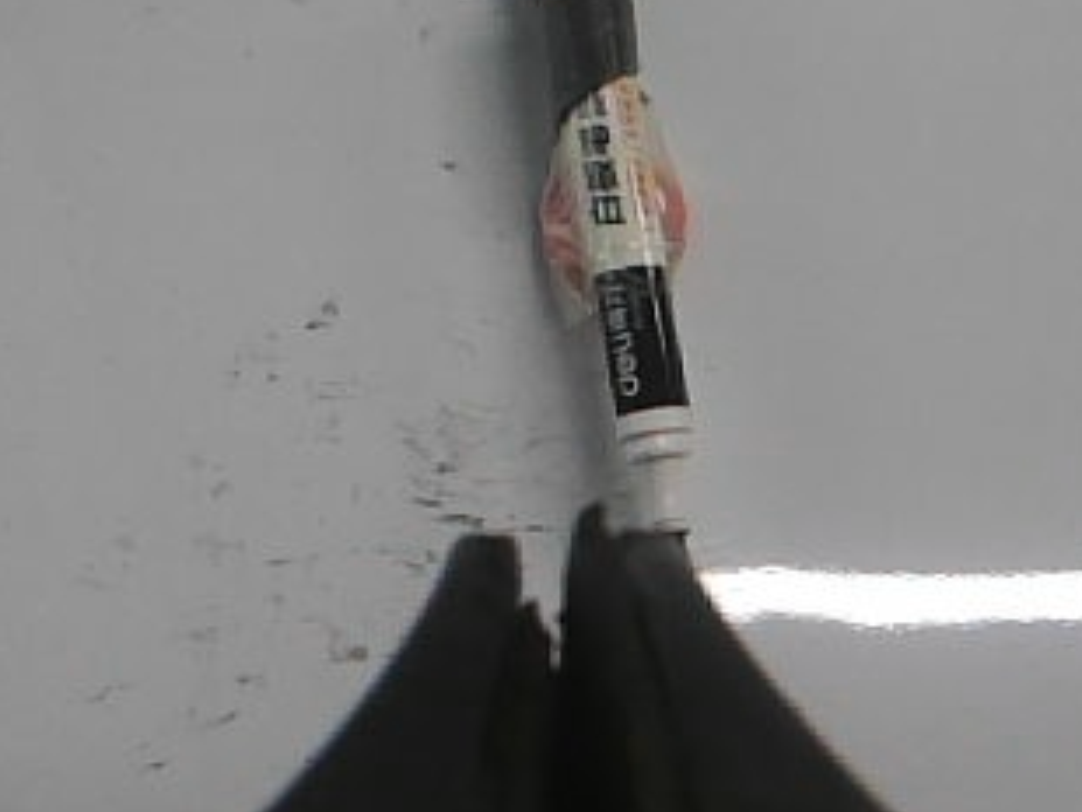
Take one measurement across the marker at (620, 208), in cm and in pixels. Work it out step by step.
Physical span ≈ 2.8 cm
Opposite edges: (544, 215), (684, 204)
Span in pixels = √((684 − 544)² + (215 − 204)²) = 140 px
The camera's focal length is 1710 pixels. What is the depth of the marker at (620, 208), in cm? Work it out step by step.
Depth = focal length × physical span ÷ span in pixels = 1710 × 2.8 ÷ 140 = 34.2 cm
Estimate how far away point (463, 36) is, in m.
0.367
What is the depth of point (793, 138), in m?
0.362
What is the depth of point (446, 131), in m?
0.362
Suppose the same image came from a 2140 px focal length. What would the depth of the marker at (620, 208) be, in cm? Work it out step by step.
Depth = focal length × physical span ÷ span in pixels = 2140 × 2.8 ÷ 140 = 42.8 cm
